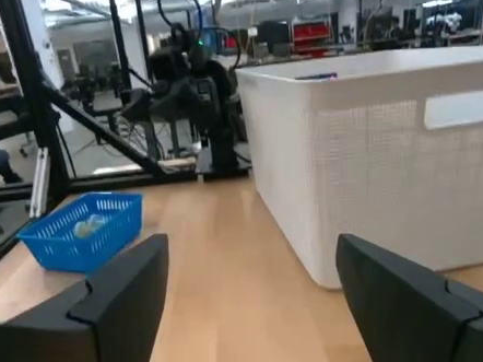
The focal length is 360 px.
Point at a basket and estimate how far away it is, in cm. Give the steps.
Position in the image: (68, 253)
Endpoints: (38, 261), (141, 202)
Span in pixels = sqrt((141 - 38)^2 + (261 - 202)^2) = 119 px
Real span: about 16.2 cm
Distance = focal length * real span / span in pixels = 360 * 16.2 / 119 = 49.0 cm
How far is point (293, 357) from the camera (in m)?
0.301
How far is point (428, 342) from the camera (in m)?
0.067
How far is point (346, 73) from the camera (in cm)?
62.9
